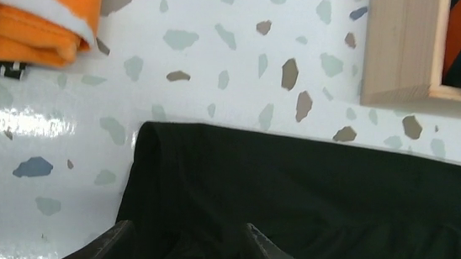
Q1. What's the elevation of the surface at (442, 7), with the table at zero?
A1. 5.3 cm

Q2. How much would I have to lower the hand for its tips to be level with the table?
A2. 5.5 cm

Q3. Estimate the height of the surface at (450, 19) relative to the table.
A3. 5.4 cm

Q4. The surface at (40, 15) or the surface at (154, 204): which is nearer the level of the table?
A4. The surface at (154, 204)

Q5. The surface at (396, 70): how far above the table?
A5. 2.8 cm

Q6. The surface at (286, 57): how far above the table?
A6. 0.0 cm

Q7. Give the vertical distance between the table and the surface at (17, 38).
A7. 2.3 cm

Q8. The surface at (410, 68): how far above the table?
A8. 3.9 cm

